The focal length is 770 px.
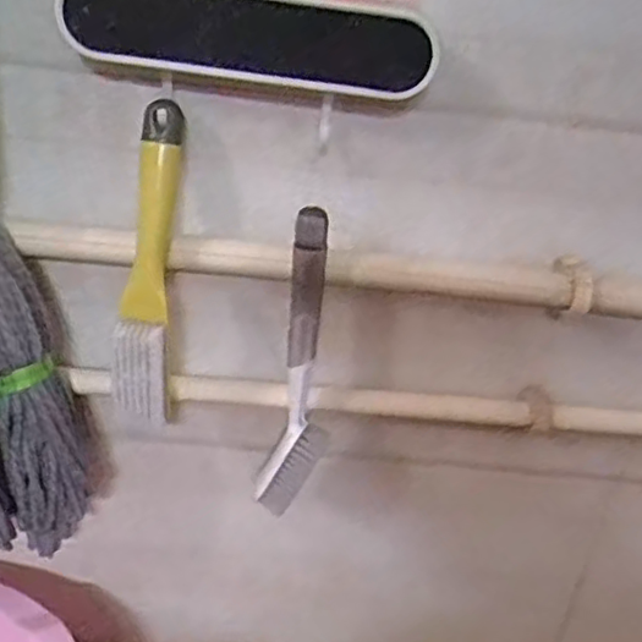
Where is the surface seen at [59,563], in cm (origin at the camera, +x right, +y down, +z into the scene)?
(-24.6, 22.8, 71.7)

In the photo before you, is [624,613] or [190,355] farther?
[624,613]

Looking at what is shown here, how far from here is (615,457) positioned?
2.183 feet

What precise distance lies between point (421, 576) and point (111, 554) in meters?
0.30

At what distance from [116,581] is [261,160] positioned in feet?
1.45

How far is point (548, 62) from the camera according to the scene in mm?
508

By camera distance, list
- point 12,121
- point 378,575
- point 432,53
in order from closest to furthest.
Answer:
1. point 432,53
2. point 12,121
3. point 378,575

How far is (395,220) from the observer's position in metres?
0.56

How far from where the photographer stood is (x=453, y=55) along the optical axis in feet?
1.64

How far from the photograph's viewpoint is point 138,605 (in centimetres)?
75.6

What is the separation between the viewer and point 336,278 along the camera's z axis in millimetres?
550

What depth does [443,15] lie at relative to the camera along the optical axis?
48.7 centimetres

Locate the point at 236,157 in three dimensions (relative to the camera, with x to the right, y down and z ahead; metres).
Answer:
(-0.059, -0.115, 0.541)

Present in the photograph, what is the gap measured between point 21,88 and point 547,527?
588 millimetres

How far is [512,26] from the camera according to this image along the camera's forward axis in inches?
19.30

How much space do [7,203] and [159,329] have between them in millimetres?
148

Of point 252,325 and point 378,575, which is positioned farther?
point 378,575

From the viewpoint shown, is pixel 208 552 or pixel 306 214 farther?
pixel 208 552

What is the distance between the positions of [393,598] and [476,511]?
0.14m

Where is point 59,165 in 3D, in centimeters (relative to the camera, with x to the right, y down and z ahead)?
(-18.1, -10.7, 52.9)

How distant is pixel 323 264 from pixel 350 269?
24 millimetres

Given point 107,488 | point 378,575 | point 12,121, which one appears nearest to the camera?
point 12,121

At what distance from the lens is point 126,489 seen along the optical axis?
0.69 metres
